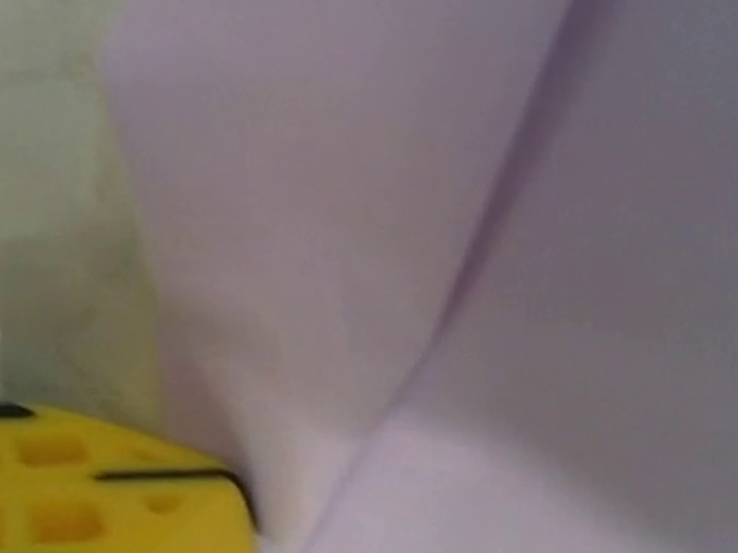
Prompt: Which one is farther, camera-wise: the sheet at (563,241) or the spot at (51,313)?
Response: spot at (51,313)

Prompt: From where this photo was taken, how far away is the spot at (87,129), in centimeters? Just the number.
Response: 12

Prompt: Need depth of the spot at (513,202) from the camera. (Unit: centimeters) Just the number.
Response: 10

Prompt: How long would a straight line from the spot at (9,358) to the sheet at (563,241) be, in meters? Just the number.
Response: 0.10

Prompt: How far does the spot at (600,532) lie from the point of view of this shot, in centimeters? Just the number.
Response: 11

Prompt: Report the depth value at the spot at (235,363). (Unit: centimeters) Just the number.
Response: 13

